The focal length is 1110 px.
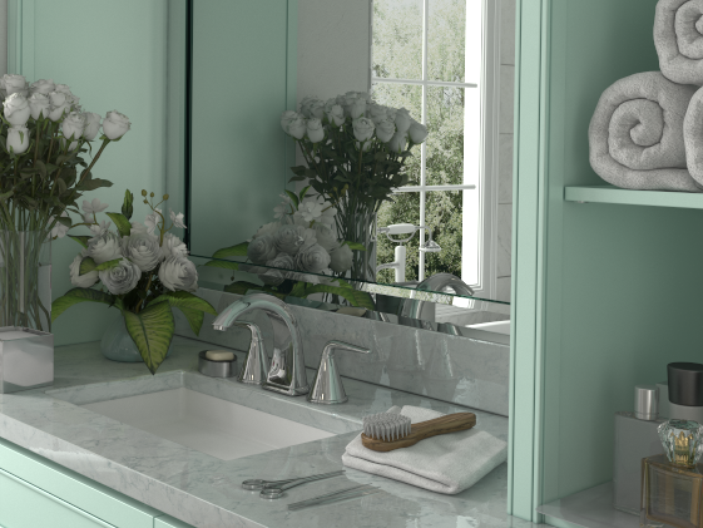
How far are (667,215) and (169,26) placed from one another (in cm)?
153

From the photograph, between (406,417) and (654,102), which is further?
(406,417)

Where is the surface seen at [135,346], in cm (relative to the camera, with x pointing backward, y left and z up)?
(-250, 49, -19)

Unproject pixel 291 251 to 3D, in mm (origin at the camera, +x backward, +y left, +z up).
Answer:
(-2537, 138, 29)

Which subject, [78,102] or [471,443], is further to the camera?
[78,102]

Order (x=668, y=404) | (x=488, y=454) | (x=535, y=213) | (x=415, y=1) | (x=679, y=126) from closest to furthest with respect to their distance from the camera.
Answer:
1. (x=679, y=126)
2. (x=535, y=213)
3. (x=668, y=404)
4. (x=488, y=454)
5. (x=415, y=1)

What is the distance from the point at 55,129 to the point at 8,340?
58 centimetres

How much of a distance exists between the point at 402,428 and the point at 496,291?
1.46 ft

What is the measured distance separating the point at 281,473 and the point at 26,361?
742 millimetres

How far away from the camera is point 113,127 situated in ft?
7.63

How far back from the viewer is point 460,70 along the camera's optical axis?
7.03 ft

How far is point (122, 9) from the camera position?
2.71m

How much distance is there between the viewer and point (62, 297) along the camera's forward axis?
2514 mm

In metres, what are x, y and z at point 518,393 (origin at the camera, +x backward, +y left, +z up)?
(-1.55, -0.23, -0.17)

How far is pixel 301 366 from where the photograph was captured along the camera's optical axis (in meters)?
2.26

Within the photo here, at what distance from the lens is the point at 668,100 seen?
4.63 feet

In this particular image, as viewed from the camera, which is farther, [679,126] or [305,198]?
[305,198]

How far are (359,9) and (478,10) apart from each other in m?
0.32

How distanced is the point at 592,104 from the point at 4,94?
4.44 feet

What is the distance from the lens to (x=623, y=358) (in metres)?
1.66

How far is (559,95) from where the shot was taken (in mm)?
1498

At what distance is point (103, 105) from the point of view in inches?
106

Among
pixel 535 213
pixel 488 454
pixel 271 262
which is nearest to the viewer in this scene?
pixel 535 213
